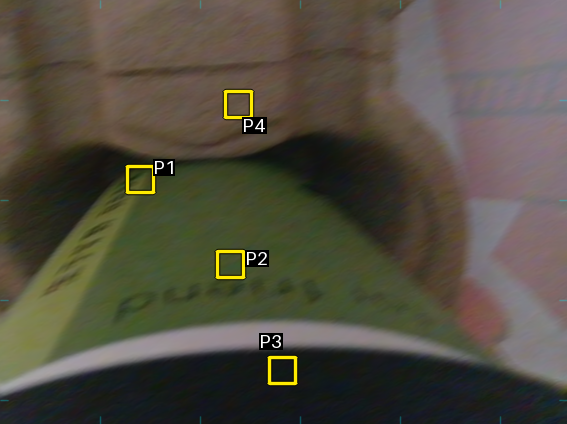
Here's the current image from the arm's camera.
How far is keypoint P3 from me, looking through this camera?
roughly 44 mm

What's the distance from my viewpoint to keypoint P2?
roughly 58 mm

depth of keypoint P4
roughly 92 mm

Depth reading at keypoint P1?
roughly 93 mm

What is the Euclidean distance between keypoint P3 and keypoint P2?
roughly 17 mm

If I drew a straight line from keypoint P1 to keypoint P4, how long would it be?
roughly 24 mm

